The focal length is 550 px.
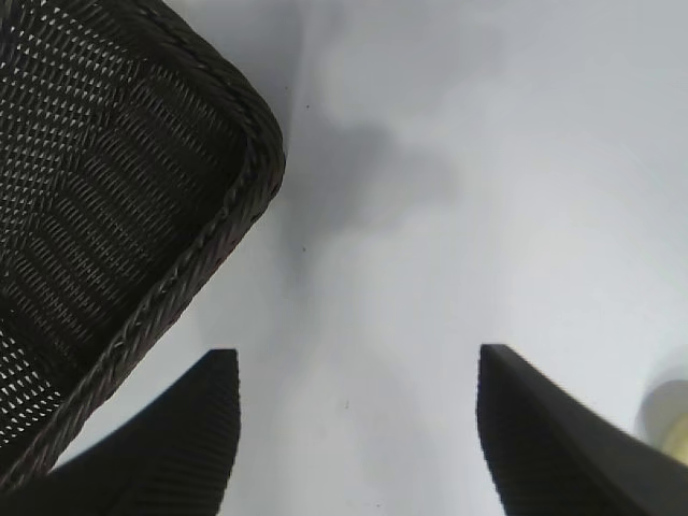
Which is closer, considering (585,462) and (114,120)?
(585,462)

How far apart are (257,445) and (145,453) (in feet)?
0.854

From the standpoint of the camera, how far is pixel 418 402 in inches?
11.90

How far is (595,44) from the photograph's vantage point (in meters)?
0.288

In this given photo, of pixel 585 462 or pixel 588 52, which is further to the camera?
pixel 588 52

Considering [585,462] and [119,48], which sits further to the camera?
[119,48]

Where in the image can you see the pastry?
(676, 435)

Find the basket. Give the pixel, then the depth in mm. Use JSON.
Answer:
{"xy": [195, 259], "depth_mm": 253}

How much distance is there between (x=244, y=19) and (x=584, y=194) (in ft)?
0.730

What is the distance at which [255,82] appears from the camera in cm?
33.6

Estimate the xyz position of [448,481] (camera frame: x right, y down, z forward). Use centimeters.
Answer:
(5.4, 12.6, 29.8)

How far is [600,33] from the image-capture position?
0.943ft

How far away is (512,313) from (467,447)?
0.076m

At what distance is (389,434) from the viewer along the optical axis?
12.03 inches

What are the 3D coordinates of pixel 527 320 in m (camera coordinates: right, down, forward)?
(0.094, 0.040, 0.291)

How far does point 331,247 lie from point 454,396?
0.106 metres

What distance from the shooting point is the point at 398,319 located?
1.006 ft

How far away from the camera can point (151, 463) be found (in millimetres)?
76

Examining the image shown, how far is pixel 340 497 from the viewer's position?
0.311m
